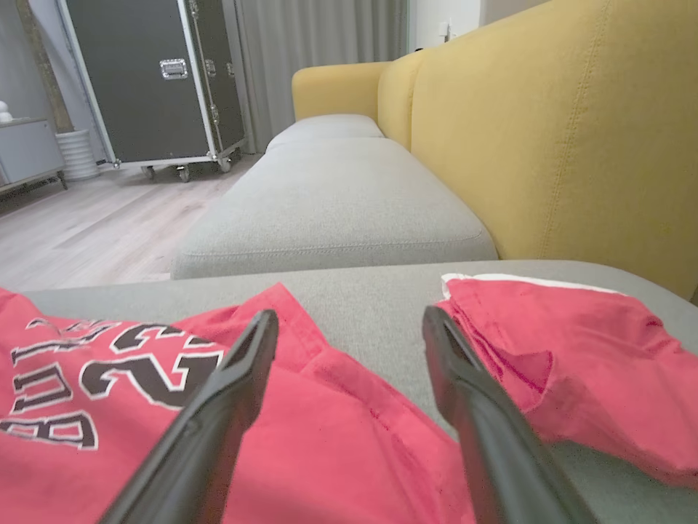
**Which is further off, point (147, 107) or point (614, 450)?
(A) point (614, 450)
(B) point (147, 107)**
B

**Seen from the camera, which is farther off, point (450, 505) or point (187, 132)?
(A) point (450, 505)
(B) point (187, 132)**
B

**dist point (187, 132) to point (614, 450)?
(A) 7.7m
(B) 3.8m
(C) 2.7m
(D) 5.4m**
C

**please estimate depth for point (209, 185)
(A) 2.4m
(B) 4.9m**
A

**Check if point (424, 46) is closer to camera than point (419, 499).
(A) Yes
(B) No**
B

